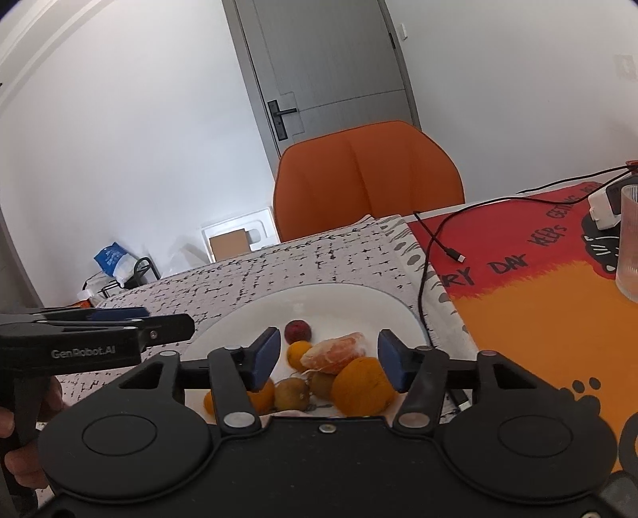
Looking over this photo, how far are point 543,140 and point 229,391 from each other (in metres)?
0.893

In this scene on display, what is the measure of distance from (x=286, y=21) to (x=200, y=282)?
5.158 feet

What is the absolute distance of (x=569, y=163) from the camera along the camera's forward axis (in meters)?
0.528

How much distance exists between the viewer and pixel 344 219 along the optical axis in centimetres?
73.0

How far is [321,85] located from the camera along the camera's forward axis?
1415 millimetres

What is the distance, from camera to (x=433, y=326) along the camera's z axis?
239 millimetres

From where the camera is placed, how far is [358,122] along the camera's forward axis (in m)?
1.513

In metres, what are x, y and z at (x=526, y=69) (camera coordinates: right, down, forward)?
(0.531, -0.522, 0.532)

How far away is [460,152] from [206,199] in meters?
1.416

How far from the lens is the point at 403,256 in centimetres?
36.0

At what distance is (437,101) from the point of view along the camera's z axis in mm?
1186

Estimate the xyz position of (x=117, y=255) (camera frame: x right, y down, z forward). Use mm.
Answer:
(-1429, -59, 1653)

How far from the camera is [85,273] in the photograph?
5.925 feet

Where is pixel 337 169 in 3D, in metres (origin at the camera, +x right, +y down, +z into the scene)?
(0.025, -0.239, 0.728)

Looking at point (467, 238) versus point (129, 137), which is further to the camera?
point (129, 137)

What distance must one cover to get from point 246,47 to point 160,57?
1.821 feet

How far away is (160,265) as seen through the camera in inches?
72.11

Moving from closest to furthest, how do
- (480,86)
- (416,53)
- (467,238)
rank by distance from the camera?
(467,238) < (480,86) < (416,53)

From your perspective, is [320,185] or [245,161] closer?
[320,185]

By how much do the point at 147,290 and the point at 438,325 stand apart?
1.735 feet

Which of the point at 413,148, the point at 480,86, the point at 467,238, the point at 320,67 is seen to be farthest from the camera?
the point at 320,67

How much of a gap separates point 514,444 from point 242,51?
181.0 centimetres

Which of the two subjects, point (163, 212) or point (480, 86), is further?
point (163, 212)
